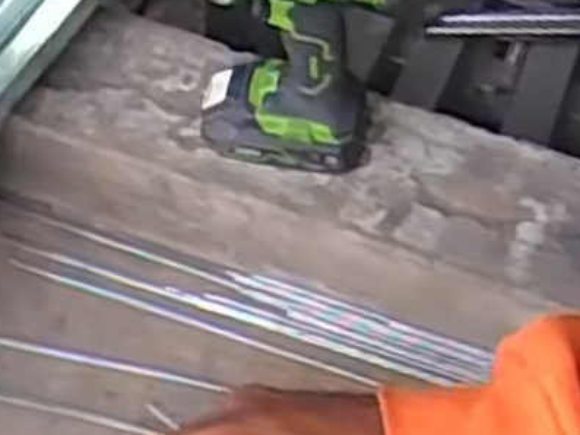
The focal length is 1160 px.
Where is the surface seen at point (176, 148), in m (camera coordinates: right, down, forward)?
(-0.089, -0.054, 0.916)

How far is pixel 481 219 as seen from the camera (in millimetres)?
899

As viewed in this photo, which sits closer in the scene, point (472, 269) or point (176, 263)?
point (472, 269)

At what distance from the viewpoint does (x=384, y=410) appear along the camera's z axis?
1.031ft

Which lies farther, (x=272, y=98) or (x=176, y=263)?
(x=176, y=263)

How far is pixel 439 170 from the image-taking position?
92.4cm

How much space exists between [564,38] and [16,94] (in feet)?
2.011

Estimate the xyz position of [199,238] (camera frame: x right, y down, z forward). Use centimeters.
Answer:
(-7.4, 1.7, 96.6)

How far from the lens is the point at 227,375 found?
92.2 cm

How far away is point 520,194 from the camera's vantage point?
911 mm

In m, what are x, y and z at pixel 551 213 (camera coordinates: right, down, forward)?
(0.206, -0.003, 0.904)

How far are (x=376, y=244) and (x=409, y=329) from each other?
94 millimetres

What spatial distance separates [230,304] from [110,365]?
10.8 centimetres

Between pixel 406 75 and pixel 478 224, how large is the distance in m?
0.401

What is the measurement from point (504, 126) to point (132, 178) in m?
0.501

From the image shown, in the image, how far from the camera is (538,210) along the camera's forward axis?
2.970ft

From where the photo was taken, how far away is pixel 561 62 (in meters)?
1.245

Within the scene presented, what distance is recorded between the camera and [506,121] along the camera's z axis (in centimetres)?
126.7

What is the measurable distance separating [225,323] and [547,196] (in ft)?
0.912

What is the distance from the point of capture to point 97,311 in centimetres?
94.6
